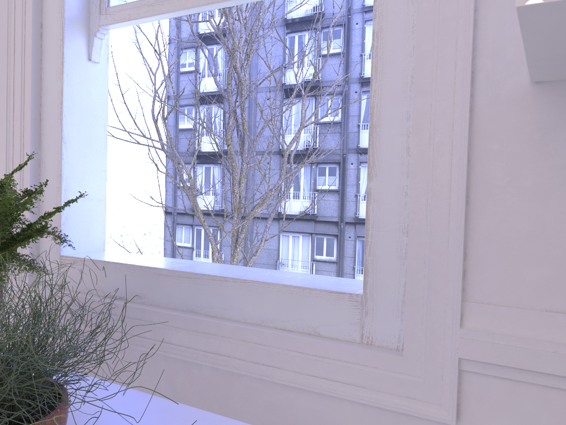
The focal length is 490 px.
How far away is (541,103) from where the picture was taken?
0.88m

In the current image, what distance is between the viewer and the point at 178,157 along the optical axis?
2829mm

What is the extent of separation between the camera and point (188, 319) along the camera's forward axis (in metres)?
1.28

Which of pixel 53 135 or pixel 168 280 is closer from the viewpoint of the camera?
pixel 168 280

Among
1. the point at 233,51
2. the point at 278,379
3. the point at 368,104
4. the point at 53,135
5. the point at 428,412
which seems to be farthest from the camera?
the point at 368,104

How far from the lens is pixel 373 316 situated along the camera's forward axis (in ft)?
3.51

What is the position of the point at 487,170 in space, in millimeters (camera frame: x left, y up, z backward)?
(-385, 78, -921)

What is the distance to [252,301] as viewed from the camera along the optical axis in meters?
1.22

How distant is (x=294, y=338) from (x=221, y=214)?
427cm

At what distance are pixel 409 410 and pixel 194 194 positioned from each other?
2.20 m

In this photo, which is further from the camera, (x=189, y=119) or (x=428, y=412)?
(x=189, y=119)

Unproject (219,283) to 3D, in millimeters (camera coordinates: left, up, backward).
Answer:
(166, -183, -1271)

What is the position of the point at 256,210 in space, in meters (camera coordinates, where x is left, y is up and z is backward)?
(0.17, 0.01, -3.20)

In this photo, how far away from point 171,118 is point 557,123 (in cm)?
519

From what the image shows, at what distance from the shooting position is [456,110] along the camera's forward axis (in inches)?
36.9

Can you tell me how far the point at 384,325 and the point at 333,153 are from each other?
146 inches

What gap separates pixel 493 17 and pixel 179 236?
197 inches

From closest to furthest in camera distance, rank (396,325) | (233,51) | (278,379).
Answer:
(396,325), (278,379), (233,51)

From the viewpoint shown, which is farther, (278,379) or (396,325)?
(278,379)

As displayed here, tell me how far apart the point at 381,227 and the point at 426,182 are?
143 millimetres

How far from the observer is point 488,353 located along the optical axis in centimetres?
90

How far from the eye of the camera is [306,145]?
482cm

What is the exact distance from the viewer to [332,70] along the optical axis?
15.3 ft
